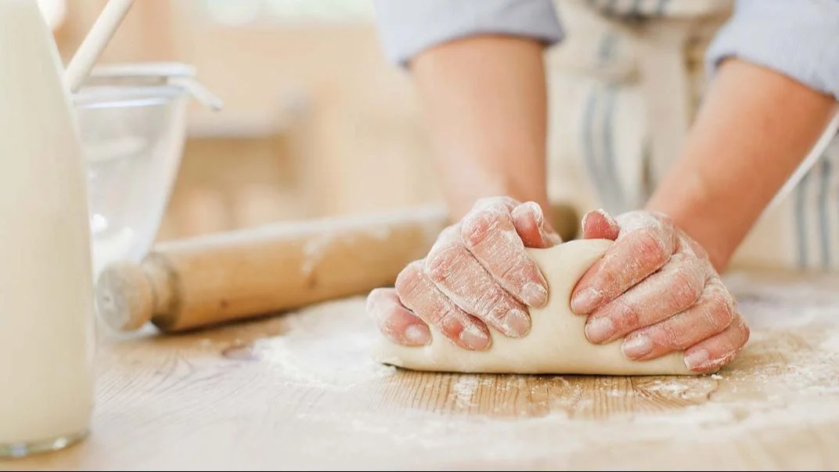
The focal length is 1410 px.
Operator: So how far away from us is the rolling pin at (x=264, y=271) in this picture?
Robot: The rolling pin at (x=264, y=271) sits about 107 cm away.
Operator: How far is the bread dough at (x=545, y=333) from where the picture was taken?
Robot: It's roughly 87 cm from the lens.
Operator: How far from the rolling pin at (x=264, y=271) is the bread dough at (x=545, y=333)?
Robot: It comes to 29 cm.
